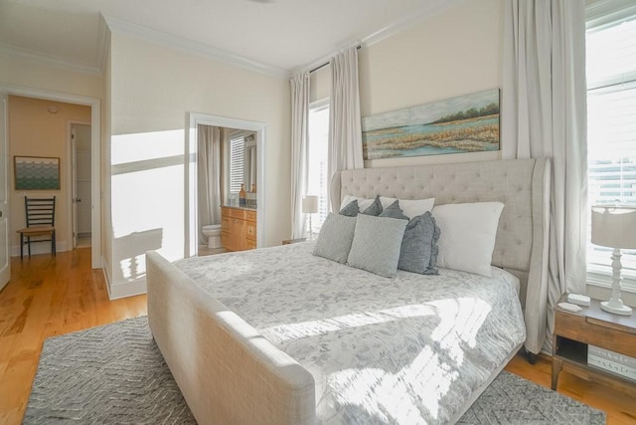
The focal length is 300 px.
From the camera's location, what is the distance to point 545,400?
171cm

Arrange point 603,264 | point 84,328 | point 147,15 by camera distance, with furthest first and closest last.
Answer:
point 147,15 → point 84,328 → point 603,264

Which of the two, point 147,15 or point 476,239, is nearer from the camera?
point 476,239

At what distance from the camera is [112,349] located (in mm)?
2232

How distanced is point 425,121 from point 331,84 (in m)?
1.48

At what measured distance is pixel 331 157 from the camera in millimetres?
3842

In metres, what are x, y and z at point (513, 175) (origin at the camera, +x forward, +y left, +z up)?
(2.22, -1.44, 0.27)

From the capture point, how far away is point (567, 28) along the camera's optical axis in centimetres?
200

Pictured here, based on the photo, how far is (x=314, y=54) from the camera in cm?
391

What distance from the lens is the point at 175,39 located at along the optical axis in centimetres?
351

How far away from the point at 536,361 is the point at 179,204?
3761 millimetres

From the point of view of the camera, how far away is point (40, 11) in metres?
3.02

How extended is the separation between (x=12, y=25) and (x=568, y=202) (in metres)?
5.50

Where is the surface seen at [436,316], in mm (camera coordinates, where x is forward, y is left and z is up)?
(1431, -562, -489)

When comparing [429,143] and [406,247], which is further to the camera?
[429,143]

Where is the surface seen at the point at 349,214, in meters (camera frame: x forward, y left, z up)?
(2.76, -0.29, -0.02)

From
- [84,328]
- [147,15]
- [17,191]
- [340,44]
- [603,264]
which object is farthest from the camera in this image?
[17,191]

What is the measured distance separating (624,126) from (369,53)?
240 cm

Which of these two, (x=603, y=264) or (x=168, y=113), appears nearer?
(x=603, y=264)

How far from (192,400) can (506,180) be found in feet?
8.05

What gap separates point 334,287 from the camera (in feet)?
5.82

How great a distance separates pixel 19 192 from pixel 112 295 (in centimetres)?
371

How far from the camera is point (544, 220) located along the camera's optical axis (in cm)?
206
